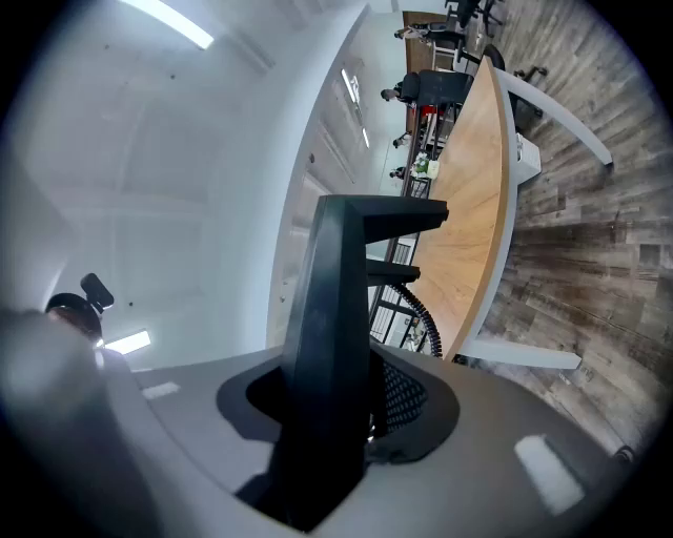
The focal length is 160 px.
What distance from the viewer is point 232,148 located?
1.475m

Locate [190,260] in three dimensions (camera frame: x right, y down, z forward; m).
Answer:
(-1.819, -0.120, 1.544)

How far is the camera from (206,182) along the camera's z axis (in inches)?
55.68

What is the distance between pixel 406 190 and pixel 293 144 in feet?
4.474

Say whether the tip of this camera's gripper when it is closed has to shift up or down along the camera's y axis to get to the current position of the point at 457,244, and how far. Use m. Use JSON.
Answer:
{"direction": "up", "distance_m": 0.138}

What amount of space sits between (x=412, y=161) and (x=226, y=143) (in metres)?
2.113

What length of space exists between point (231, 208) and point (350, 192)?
6.122 metres

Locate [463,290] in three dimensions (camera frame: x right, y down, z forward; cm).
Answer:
(33.4, 5.5, 35.4)

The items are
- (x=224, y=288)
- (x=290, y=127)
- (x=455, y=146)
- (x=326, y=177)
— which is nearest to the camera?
(x=455, y=146)

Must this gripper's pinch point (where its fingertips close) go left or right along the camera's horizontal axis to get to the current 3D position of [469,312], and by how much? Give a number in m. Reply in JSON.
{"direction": "right", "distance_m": 0.320}

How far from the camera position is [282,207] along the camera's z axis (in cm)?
163.1

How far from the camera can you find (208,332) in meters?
1.805

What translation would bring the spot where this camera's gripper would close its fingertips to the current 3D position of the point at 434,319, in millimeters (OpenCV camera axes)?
(341, 120, 373)

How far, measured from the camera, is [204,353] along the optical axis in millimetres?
1777

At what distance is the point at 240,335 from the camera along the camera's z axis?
200.3 cm

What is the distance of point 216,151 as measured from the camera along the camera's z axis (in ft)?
4.344

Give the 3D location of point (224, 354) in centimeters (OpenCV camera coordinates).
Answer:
(-176.0, 132.6, 197.9)

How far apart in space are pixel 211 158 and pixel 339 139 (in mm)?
4560

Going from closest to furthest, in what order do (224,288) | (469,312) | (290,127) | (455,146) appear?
1. (469,312)
2. (455,146)
3. (290,127)
4. (224,288)

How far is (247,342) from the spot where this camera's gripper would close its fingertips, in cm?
254.8

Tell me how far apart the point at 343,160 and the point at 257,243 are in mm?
5111

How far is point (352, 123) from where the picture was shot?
446.9 cm

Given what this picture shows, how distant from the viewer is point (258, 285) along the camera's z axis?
72.37 inches

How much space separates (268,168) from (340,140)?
14.256 feet

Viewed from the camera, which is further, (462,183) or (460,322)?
(462,183)

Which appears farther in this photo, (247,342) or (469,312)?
(247,342)
